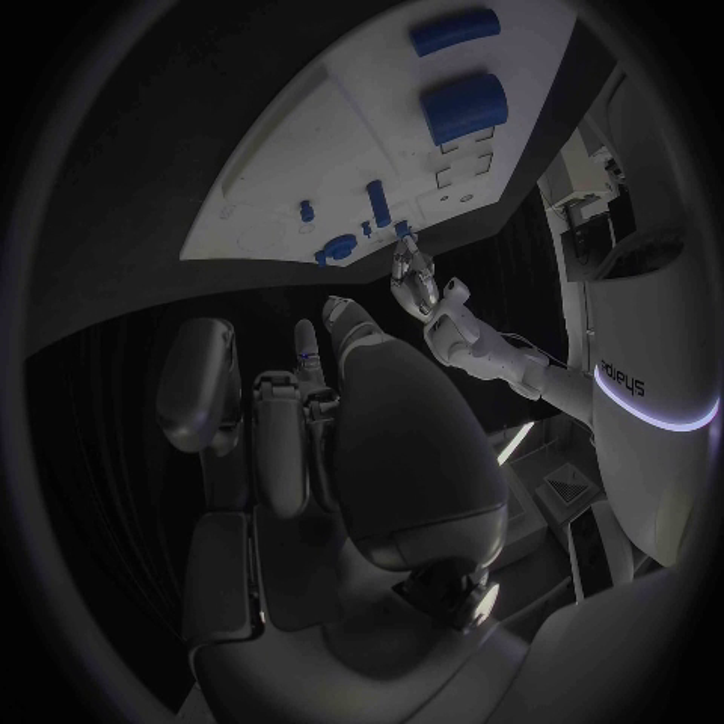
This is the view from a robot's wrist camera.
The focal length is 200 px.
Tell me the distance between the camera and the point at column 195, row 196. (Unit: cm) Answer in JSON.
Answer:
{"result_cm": 11.7}
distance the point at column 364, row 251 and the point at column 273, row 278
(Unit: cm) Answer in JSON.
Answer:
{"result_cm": 20.8}
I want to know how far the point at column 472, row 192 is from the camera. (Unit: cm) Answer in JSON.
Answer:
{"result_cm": 24.9}
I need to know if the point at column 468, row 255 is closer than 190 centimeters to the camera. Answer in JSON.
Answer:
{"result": true}
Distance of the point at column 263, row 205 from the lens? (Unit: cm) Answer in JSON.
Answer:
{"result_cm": 15.0}
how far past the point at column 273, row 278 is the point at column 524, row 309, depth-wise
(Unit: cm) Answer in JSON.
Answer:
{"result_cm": 68.7}
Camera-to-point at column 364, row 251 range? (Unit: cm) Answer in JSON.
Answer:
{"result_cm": 43.9}
